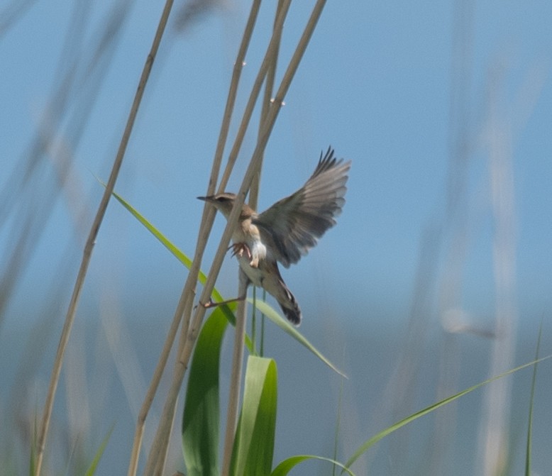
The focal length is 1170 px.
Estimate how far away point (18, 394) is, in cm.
92.5
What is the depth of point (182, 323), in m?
0.821
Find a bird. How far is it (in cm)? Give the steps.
Pixel: (285, 230)
Edges: (210, 306), (340, 159)
Apparent size = √((340 − 210)² + (306 − 159)²) = 196 px
Physical size ≈ 15.3 cm
Depth = focal length × physical size ÷ apparent size = 1170 × 15.3 ÷ 196 = 91.3 cm
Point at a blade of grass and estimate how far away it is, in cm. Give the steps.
Pixel: (293, 333)
Edges: (247, 298), (346, 377)
Apparent size = √((346 − 247)² + (377 − 298)²) = 127 px
Physical size ≈ 8.5 cm
Depth = focal length × physical size ÷ apparent size = 1170 × 8.5 ÷ 127 = 78.3 cm
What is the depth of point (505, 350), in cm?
111.4
